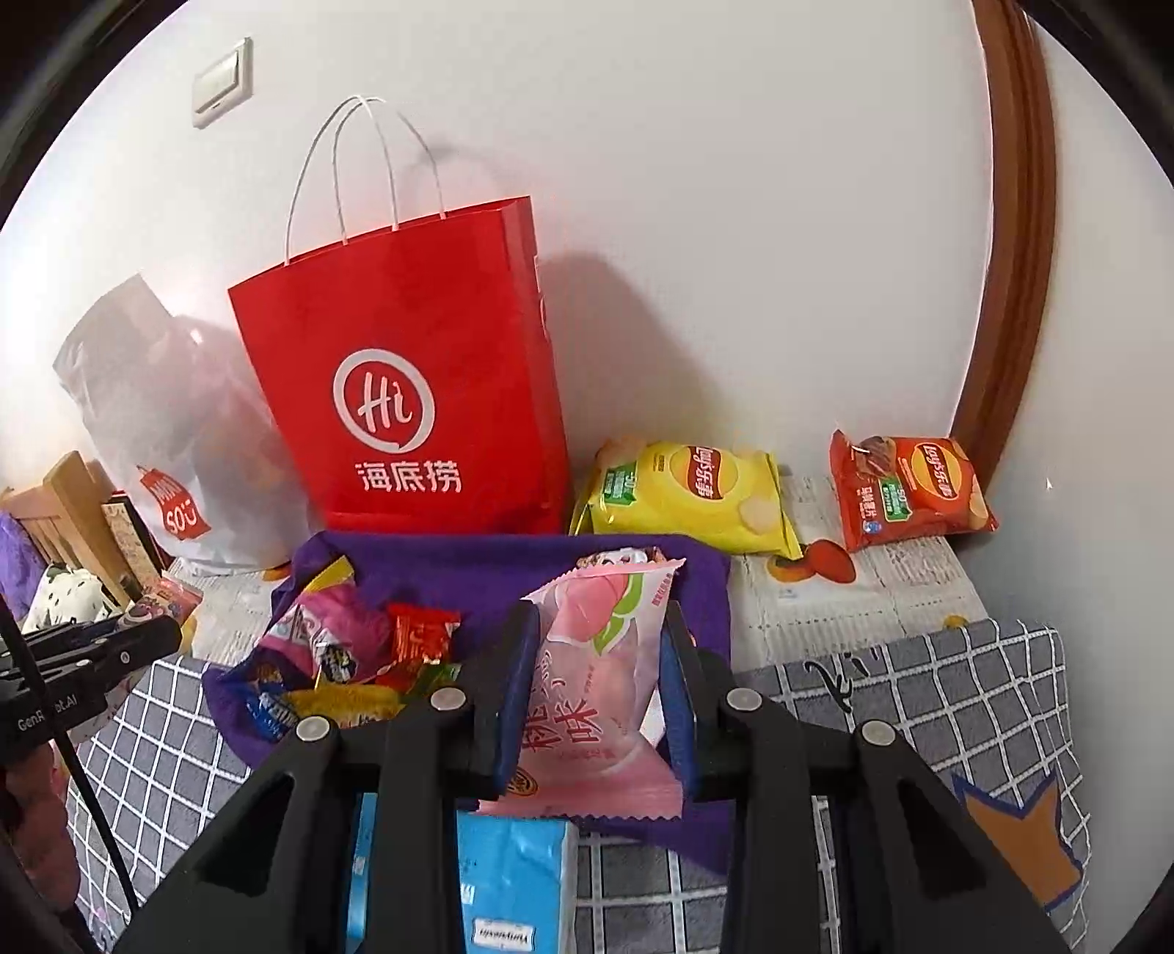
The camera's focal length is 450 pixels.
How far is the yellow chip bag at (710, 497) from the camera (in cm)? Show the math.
Physical size ~ 16.3 cm
Endpoints: (590, 486), (781, 505)
Apparent size = sqrt((781 - 590)**2 + (505 - 486)**2) = 192 px
Depth = focal length * physical size / apparent size = 450 * 16.3 / 192 = 38.2 cm
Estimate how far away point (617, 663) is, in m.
0.10
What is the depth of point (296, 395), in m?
0.28
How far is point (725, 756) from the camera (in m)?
0.07
